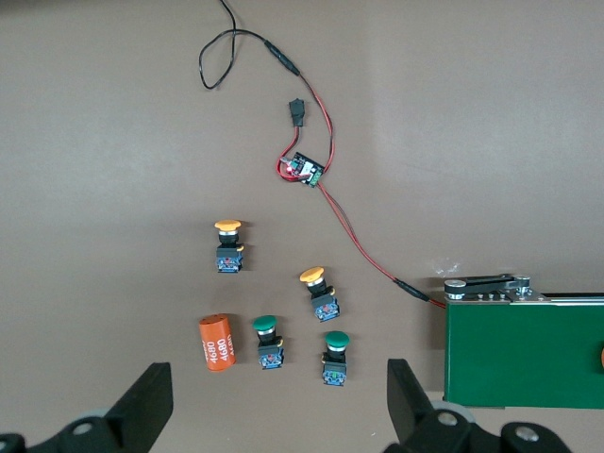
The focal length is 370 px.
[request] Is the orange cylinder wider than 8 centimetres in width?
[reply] No.
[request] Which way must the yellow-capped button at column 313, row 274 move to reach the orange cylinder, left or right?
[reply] Left.
